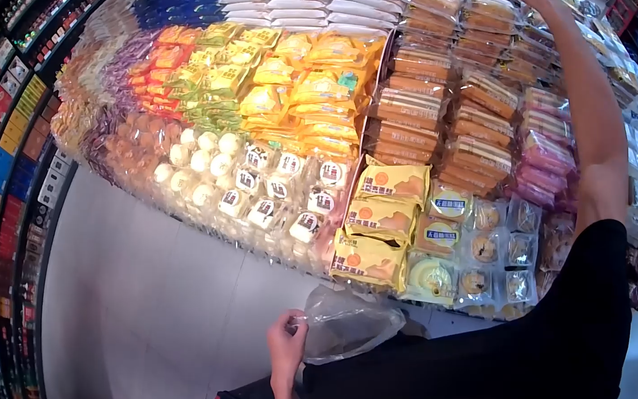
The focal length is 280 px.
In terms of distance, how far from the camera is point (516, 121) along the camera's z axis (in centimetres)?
43.5

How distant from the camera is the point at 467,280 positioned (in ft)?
1.546

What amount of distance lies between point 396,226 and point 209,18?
0.751 metres

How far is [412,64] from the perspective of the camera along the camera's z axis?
488 mm

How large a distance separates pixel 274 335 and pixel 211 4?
0.808m

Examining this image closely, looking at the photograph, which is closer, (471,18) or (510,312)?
(471,18)

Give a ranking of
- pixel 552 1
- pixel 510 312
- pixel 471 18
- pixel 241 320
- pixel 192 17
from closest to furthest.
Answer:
pixel 552 1 → pixel 471 18 → pixel 510 312 → pixel 192 17 → pixel 241 320

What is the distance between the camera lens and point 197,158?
2.324ft

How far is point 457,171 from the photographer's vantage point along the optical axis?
0.481 metres

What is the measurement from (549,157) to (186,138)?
2.937ft

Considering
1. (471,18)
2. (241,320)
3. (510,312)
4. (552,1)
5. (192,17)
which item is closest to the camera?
(552,1)

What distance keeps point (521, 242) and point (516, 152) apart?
0.631 feet

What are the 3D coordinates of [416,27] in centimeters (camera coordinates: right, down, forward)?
(19.1, -36.3, 47.2)

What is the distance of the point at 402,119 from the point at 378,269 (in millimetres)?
281

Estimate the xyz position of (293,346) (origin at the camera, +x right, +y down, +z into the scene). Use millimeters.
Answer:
(-54, 263, 450)

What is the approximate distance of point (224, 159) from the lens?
2.228ft

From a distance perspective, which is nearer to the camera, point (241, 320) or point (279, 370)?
point (279, 370)

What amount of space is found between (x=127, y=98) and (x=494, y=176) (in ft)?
3.754

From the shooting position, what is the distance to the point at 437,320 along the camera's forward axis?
143.2 cm

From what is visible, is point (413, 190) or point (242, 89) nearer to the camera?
point (413, 190)

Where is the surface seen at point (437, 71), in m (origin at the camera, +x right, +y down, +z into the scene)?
(0.231, -0.259, 0.474)

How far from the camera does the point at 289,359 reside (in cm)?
43.4

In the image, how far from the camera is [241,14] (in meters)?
0.606
